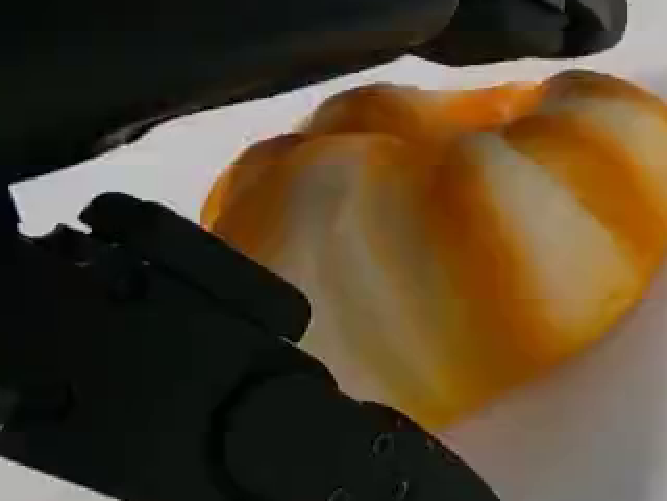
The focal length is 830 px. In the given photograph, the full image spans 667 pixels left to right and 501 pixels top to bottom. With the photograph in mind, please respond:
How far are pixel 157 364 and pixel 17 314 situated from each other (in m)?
0.015

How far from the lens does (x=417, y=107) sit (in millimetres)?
191

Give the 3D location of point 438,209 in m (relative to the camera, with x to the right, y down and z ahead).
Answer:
(0.019, -0.007, 0.144)

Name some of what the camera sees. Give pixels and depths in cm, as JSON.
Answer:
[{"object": "bread", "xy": [472, 232], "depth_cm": 14.2}]

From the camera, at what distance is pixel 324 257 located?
0.147 meters

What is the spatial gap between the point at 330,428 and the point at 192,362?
0.018 m

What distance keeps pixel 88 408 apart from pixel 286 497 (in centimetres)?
2.4

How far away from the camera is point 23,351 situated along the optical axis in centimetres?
8.5

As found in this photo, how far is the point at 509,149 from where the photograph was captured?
14.5 cm

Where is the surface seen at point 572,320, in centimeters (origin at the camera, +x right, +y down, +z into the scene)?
(4.3, 1.3, 14.4)

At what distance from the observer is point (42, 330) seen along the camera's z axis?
8.5 cm

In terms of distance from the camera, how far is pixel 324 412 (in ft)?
0.320

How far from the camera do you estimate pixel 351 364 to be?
5.83 inches

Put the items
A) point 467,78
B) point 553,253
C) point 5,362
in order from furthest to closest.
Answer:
point 467,78 → point 553,253 → point 5,362

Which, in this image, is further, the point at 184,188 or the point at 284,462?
the point at 184,188

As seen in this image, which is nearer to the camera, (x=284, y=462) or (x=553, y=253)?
(x=284, y=462)

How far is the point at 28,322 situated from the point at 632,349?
0.369 feet

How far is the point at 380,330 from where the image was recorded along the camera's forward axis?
145 mm
